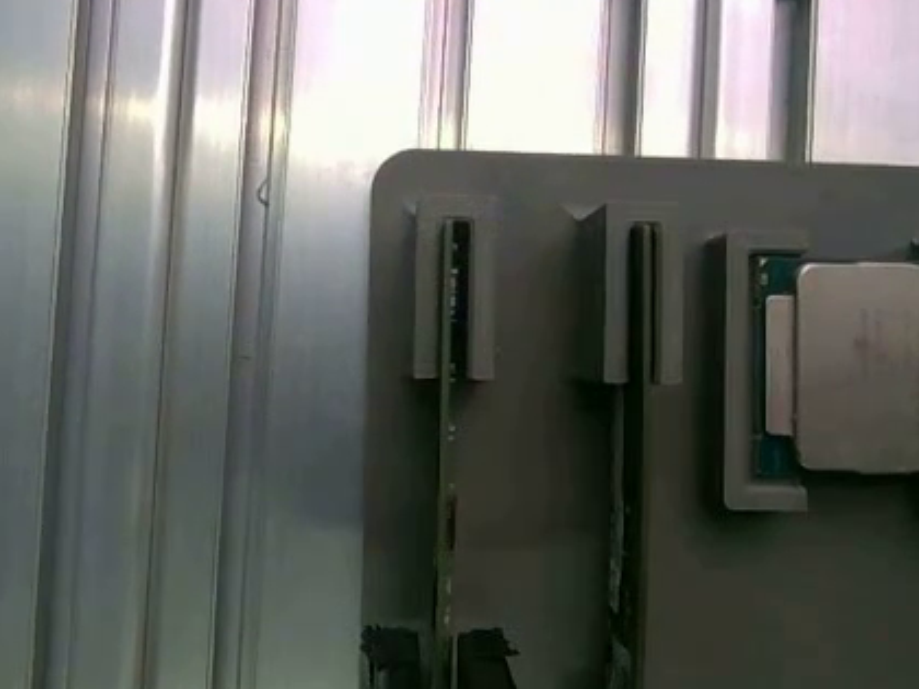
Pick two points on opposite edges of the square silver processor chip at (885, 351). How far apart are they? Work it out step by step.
True size ~ 4.3 cm
Endpoints: (885, 263), (885, 473)
Size in the image = 473 - 263 = 210 px
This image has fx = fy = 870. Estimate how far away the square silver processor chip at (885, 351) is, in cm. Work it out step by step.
Depth = focal length * true size / size in the image = 870 * 4.3 / 210 = 17.8 cm
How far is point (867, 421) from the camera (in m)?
0.17
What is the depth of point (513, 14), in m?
0.20
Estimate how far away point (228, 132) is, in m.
0.19
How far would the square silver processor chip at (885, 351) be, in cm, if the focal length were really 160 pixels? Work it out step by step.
Depth = focal length * true size / size in the image = 160 * 4.3 / 210 = 3.3 cm
